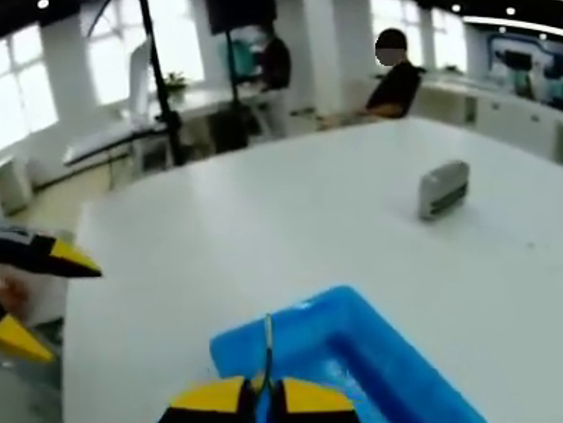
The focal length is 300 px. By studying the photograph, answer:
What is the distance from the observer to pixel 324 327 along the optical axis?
0.810 feet

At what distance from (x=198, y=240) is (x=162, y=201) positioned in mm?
190

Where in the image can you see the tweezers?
(268, 359)

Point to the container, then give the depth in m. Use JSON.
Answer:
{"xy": [384, 372], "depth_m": 0.202}

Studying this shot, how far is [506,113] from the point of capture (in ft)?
6.17

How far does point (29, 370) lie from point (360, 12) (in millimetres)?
4487

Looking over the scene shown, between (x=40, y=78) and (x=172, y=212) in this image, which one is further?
(x=40, y=78)

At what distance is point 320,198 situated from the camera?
51.0 cm

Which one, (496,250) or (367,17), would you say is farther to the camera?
(367,17)

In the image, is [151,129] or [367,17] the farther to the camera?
[367,17]

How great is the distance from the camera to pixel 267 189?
56.4 cm

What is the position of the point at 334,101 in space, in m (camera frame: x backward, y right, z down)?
(-3.893, 0.731, -1.497)

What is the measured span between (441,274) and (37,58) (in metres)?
4.83

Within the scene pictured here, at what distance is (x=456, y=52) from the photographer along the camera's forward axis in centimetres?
498.6

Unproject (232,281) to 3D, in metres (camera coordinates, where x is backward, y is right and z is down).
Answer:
(-0.340, -0.056, 0.081)

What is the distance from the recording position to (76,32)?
2907 millimetres

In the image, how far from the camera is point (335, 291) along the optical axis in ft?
0.78

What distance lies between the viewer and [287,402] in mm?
82

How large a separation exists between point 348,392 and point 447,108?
338.3 cm
